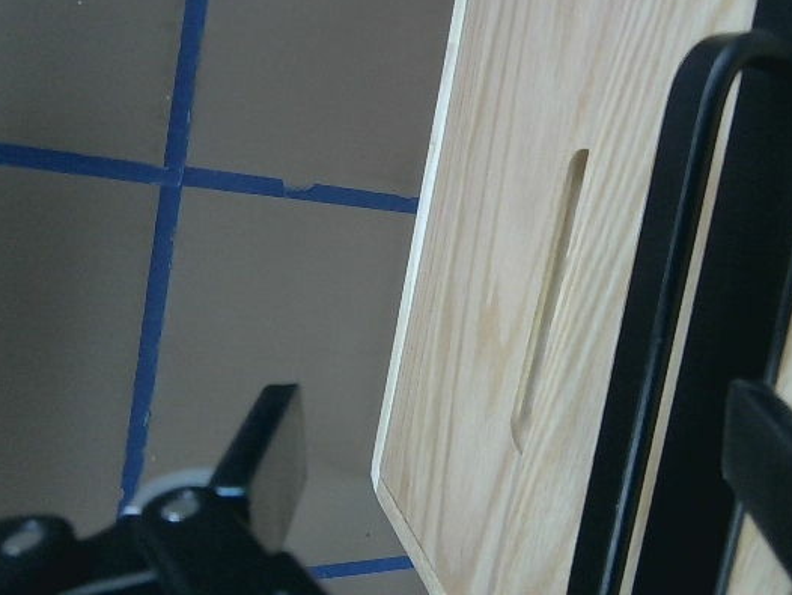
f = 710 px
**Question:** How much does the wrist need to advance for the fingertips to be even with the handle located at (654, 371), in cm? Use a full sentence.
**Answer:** The forward distance from the fingertips along the approach axis to the handle located at (654, 371) is 1.0 centimeters.

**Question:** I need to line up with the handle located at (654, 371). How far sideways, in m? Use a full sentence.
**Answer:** Seen from the wrist camera, the handle located at (654, 371) is offset from the fingertips by 0.034 meters to the right.

